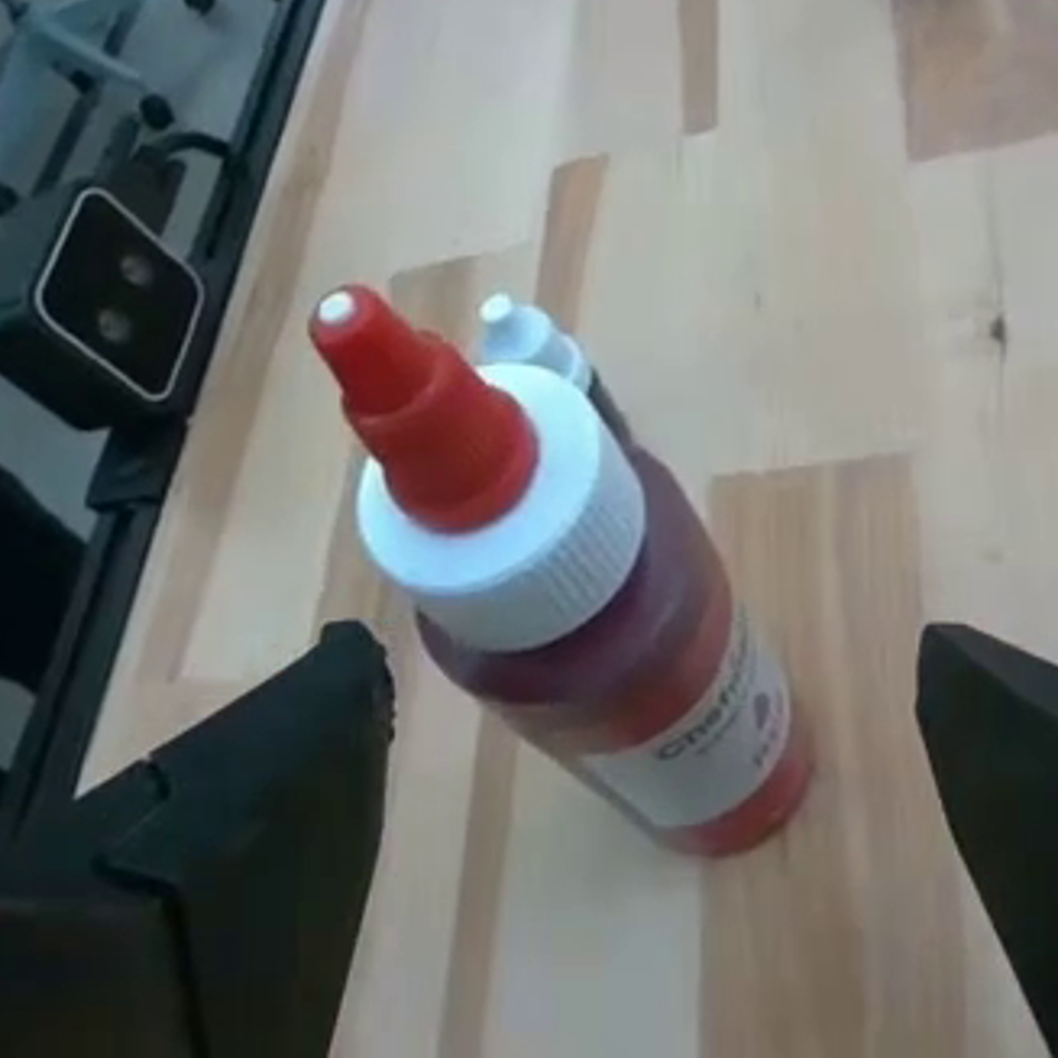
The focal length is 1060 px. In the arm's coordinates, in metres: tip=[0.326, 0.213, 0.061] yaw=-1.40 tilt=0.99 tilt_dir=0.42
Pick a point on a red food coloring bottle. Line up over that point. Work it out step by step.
Red food coloring bottle: pixel (587, 622)
Where the gripper would land: (686, 702)
Error right in the image ≈ -0.006 m
Error up in the image ≈ 0.004 m
Image right, in the arm's axes = (cos(yaw), sin(yaw)) = (cos(-1.40), sin(-1.40)) = (0.170, -0.985)
Image up, in the arm's axes = (-sin(yaw), cos(yaw)) = (0.985, 0.170)
Move = error right × image right + error up × image up = -0.006 × (0.170, -0.985) + 0.004 × (0.985, 0.170) = (0.003, 0.007) m
New position = tip + move = (0.326, 0.213) + (0.003, 0.007) = (0.329, 0.220) m
Length of the move = √(0.003² + 0.007²) = 0.008 m
Lined up already (within 0.02 m)? 0.008 < 0.02, so yes
